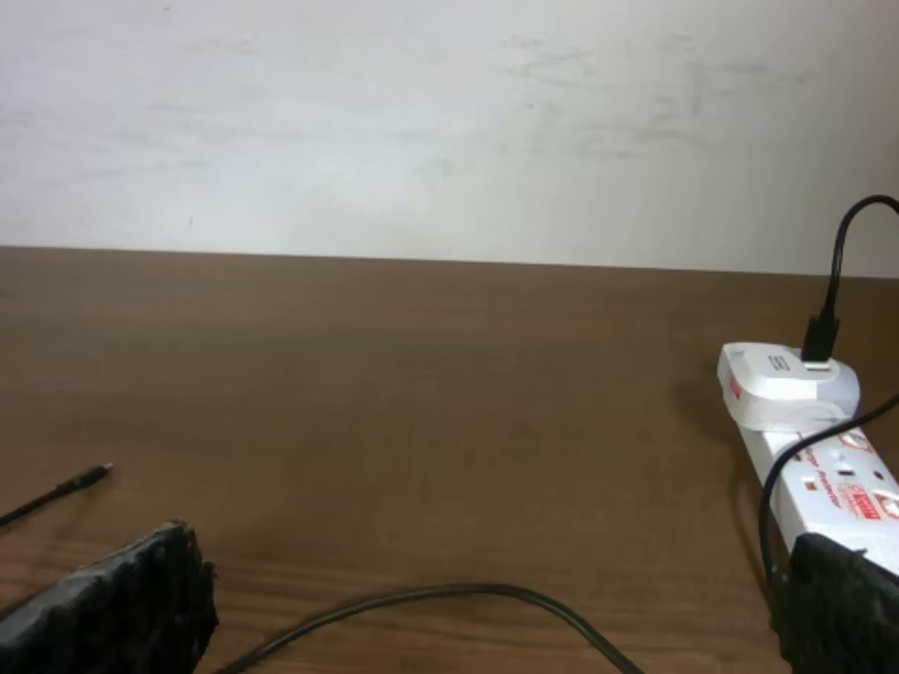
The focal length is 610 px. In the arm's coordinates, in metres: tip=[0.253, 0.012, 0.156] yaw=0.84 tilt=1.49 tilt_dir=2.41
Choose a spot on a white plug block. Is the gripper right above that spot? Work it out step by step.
White plug block: at (838, 498)
Where the gripper would land: below the picture
Offset right in the picture ≈ 0.171 m
Offset up in the picture ≈ 0.160 m
Picture right, in the arm's axes = (cos(yaw), sin(yaw)) = (cos(0.84), sin(0.84)) = (0.667, 0.745)
Picture up, in the arm's axes = (-sin(yaw), cos(yaw)) = (-0.745, 0.667)
Move = offset right · picture right + offset up · picture up = 0.171 · (0.667, 0.745) + 0.160 · (-0.745, 0.667) = (-0.005, 0.234) m
Target = tip + move = (0.253, 0.012) + (-0.005, 0.234) = (0.248, 0.246) m
Distance to move = √((-0.005)² + 0.234²) = 0.234 m
Lined up (within 0.02 m)? 0.234 ≥ 0.02, so no
